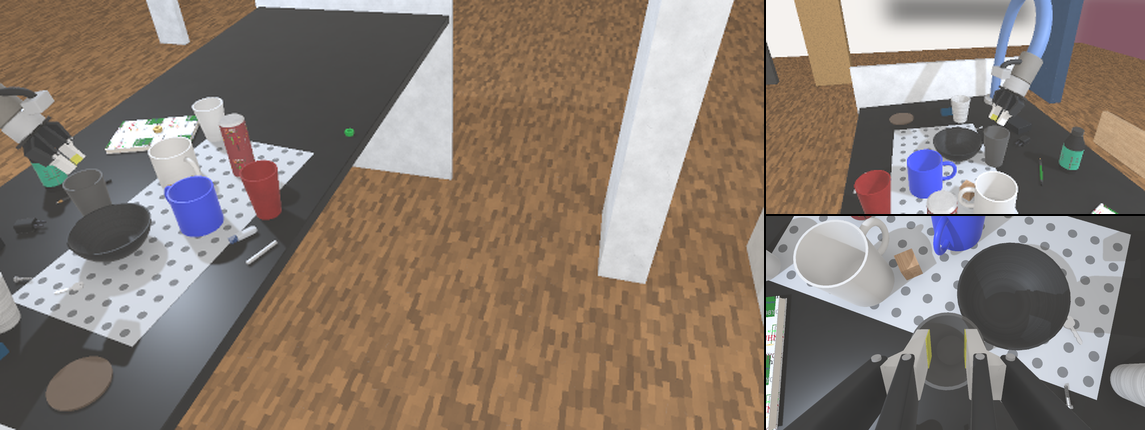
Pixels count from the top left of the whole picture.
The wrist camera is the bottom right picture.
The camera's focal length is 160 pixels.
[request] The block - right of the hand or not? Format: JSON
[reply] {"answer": false}
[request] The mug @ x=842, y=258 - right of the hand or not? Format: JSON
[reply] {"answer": false}
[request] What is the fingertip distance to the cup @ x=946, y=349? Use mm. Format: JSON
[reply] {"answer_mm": 133}
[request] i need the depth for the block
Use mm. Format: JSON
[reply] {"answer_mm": 246}
